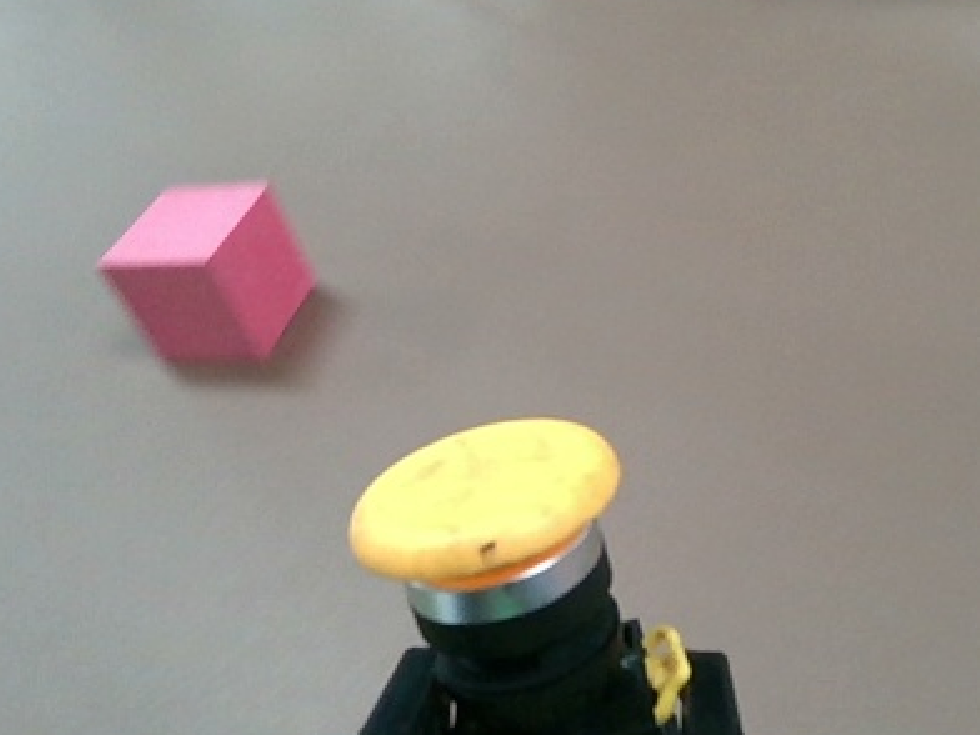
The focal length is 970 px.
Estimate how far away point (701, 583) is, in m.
0.319
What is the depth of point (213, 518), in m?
0.382
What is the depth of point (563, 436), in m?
0.141
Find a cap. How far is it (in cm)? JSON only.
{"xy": [491, 503], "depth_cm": 12.7}
